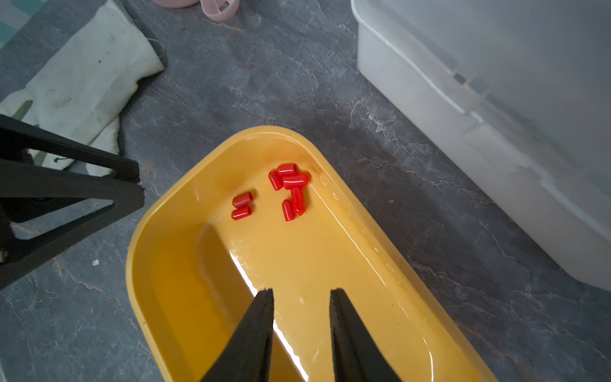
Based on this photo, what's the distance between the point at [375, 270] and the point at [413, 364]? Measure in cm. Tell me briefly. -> Measured in 3D, the distance from the point at [375, 270] to the point at [413, 364] is 7.1 cm.
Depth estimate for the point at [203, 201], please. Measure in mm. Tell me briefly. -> The point at [203, 201] is at a depth of 184 mm.
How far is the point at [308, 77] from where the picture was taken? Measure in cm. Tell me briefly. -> The range from the camera to the point at [308, 77] is 22.0 cm.
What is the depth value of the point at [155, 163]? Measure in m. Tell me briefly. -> In camera coordinates, the point at [155, 163] has a depth of 0.238 m.
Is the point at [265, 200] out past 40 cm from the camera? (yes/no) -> no
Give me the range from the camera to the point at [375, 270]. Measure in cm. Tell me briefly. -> In camera coordinates, the point at [375, 270] has a depth of 18.3 cm.
